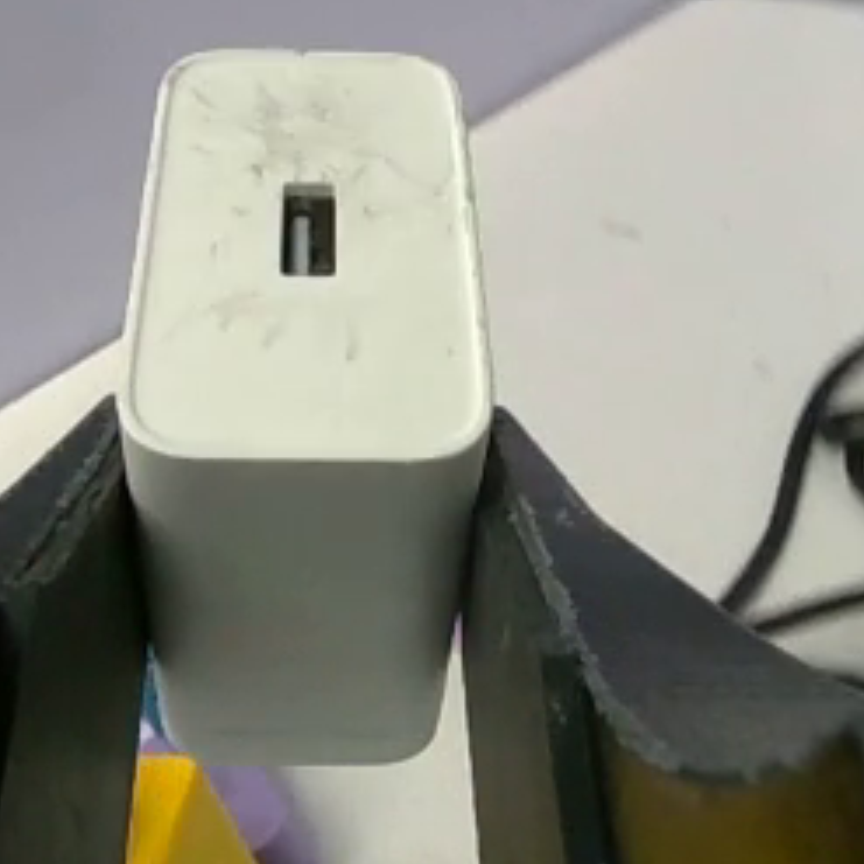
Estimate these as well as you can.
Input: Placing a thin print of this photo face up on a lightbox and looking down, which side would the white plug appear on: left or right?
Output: left
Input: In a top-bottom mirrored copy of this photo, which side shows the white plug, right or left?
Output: left
